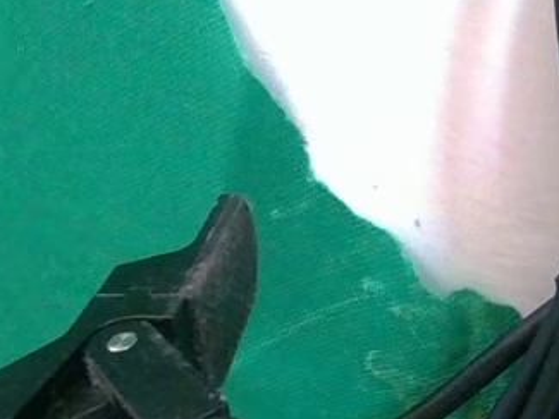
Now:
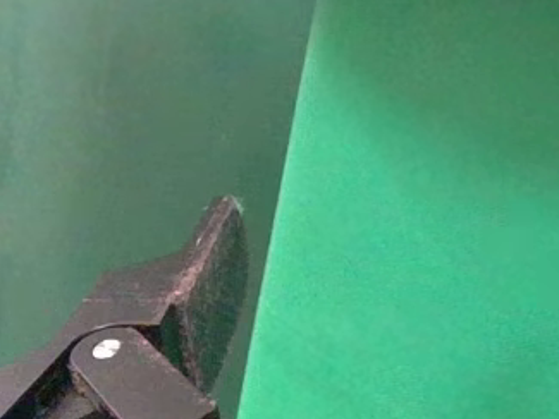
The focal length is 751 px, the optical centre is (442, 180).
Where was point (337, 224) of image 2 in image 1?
out of view
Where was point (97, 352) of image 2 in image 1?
on the gripper
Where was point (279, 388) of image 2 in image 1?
out of view
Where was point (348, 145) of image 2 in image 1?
out of view
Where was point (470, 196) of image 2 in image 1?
out of view
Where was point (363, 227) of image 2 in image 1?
out of view
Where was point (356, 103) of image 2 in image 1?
out of view
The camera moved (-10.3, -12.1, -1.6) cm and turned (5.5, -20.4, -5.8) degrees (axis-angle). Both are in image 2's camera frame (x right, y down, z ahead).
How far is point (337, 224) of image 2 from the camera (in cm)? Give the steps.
Match in image 1: out of view, so can't triangulate
Estimated depth ≈ 30.7 cm
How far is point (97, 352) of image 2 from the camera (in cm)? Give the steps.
Match in image 1: it moves with the camera, so can't triangulate
Estimated depth ≈ 10.4 cm
